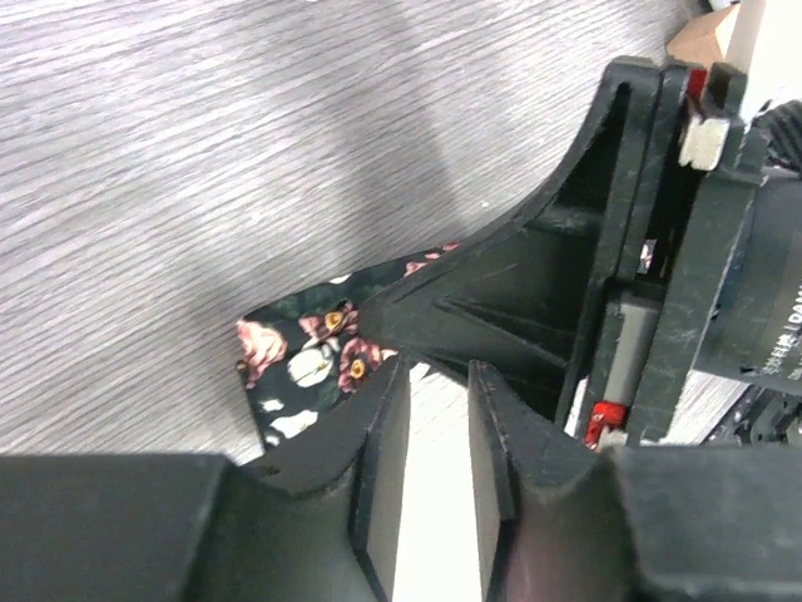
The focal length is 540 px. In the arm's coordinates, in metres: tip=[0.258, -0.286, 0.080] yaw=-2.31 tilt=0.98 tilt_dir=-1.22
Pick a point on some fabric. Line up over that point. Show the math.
Fabric: at (310, 358)
Where the gripper would land: (336, 344)
Gap right in the image ~ -0.020 m
Gap up in the image ~ 0.000 m
Image right, in the arm's axes = (cos(yaw), sin(yaw)) = (cos(-2.31), sin(-2.31)) = (-0.674, -0.739)
Image up, in the arm's axes = (-sin(yaw), cos(yaw)) = (0.739, -0.674)
Move = gap right * image right + gap up * image up = -0.020 * (-0.674, -0.739) + 0.000 * (0.739, -0.674) = (0.013, 0.015) m
Goal = tip + move = (0.258, -0.286) + (0.013, 0.015) = (0.271, -0.271) m
Distance to move = sqrt(0.013**2 + 0.015**2) = 0.01985 m
Lined up already (within 0.02 m)? 0.01985 < 0.02, so yes
